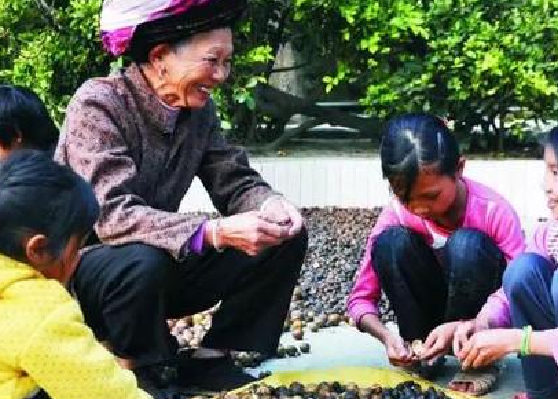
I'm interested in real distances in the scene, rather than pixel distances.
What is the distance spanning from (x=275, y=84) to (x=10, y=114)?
5.57 meters

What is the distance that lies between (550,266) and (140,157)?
1460mm

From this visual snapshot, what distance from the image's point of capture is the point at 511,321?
3915mm

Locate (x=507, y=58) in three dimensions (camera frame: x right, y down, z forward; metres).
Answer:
(1.55, -0.95, 7.86)

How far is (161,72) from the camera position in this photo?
160 inches

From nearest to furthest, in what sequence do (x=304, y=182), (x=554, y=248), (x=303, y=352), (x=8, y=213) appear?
(x=8, y=213) → (x=554, y=248) → (x=303, y=352) → (x=304, y=182)

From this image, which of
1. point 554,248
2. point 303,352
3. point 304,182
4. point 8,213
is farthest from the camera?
point 304,182

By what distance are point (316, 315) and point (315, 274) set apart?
0.81 meters

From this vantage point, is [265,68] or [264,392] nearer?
[264,392]

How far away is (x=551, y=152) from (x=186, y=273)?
136cm

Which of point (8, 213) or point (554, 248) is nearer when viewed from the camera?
point (8, 213)

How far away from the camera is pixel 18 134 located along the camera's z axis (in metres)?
4.86

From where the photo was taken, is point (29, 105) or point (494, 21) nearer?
point (29, 105)

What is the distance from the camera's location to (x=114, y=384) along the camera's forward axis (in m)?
2.98

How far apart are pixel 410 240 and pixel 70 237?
153cm

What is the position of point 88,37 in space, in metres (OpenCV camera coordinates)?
(-1.30, -1.10, 8.00)

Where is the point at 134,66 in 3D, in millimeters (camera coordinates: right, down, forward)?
(-516, -472, 4164)

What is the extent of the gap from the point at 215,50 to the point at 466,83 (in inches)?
168

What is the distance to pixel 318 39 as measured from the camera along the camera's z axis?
833 centimetres

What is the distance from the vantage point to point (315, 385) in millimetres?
4120

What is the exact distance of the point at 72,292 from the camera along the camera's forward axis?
401 cm

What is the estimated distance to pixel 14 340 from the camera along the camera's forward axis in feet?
9.51

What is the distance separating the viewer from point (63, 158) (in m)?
4.05
